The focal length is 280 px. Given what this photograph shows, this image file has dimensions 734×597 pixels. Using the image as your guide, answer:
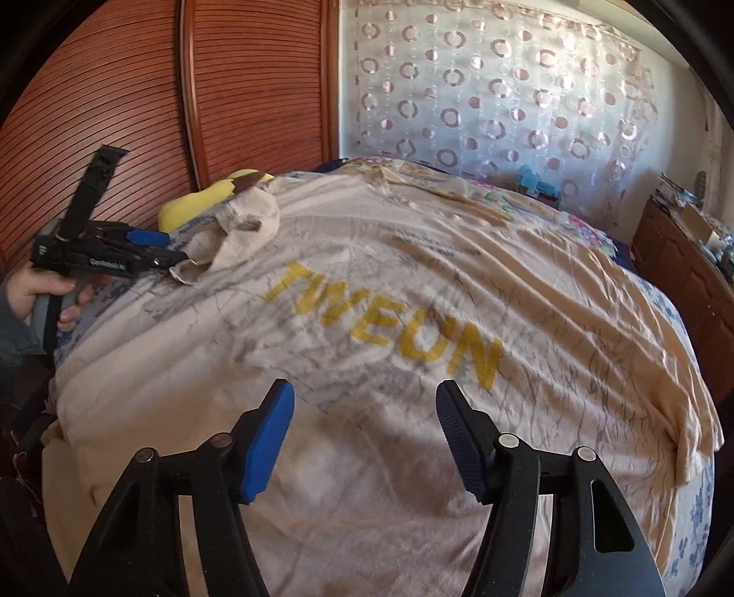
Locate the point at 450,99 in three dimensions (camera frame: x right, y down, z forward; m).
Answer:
(0.582, -1.476, 1.480)

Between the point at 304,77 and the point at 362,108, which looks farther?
the point at 362,108

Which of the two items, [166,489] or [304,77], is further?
[304,77]

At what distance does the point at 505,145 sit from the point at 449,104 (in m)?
0.465

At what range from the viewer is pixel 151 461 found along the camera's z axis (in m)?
0.063

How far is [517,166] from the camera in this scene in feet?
5.158

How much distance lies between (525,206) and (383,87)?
144.7 centimetres

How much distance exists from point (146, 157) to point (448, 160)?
184.5 centimetres

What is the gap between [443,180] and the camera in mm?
1115

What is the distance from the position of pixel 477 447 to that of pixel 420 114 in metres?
2.178

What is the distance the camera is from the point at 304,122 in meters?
1.018

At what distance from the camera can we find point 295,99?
90.6 cm

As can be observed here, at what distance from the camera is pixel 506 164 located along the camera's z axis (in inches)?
63.17

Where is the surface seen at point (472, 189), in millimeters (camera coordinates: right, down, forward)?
(451, -544, 1063)

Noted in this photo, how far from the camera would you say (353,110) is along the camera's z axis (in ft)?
5.990

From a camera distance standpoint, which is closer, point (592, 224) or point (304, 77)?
point (304, 77)

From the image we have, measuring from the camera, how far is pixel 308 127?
1.055 m

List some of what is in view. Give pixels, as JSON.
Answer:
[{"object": "short-sleeved T-shirt", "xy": [413, 321]}]
